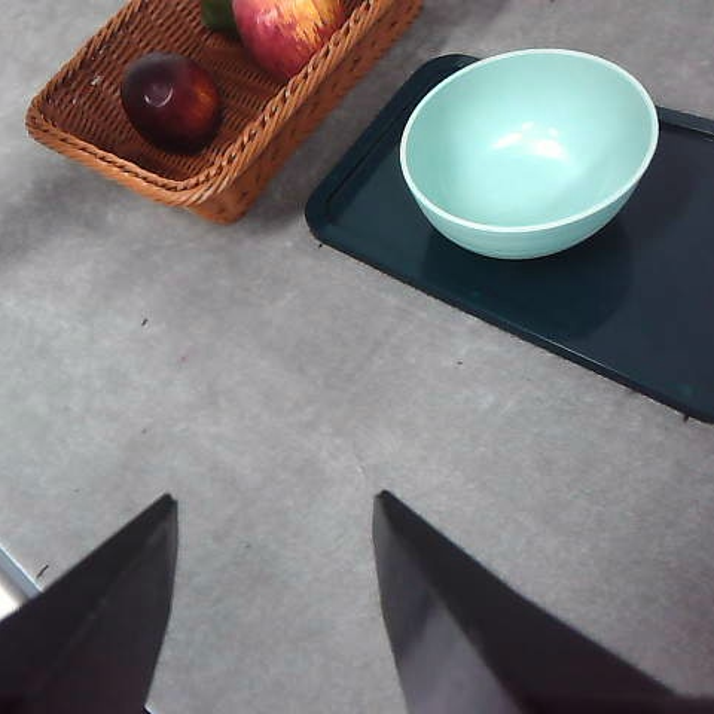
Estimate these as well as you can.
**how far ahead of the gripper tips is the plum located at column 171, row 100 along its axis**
Approximately 372 millimetres

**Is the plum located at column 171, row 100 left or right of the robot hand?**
Left

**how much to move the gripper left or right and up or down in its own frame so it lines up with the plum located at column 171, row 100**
66 millimetres to the left, 68 millimetres up

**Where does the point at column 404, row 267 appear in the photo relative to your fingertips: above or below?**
Above

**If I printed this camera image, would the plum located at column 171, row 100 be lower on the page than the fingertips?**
No

